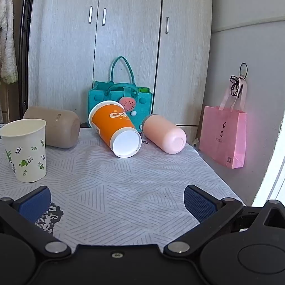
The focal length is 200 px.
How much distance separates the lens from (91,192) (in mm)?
273

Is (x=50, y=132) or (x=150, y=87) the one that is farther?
(x=150, y=87)

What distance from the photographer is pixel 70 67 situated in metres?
0.968

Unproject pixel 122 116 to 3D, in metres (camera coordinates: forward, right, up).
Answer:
(0.414, -0.040, 0.052)

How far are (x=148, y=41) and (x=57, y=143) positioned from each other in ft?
2.934

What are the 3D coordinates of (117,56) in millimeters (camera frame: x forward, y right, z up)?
(1021, -121, 453)

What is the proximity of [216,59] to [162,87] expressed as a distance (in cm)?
40.3

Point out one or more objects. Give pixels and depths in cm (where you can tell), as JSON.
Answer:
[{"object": "wardrobe", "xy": [122, 30], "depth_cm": 97.3}, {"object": "teal bag", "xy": [121, 99]}, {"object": "pink paper bag", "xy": [224, 136], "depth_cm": 95.5}]

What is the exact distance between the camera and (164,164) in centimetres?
39.0

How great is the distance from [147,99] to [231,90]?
0.434 m

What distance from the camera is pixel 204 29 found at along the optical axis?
1102mm

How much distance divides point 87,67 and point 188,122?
708 millimetres

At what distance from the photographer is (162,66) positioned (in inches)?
43.90

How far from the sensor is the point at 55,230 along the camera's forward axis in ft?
0.643

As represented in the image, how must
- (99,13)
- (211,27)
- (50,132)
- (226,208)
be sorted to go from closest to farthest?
1. (226,208)
2. (50,132)
3. (99,13)
4. (211,27)

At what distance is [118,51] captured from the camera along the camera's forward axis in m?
1.012

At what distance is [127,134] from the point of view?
372mm

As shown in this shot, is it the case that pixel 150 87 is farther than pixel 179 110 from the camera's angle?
No
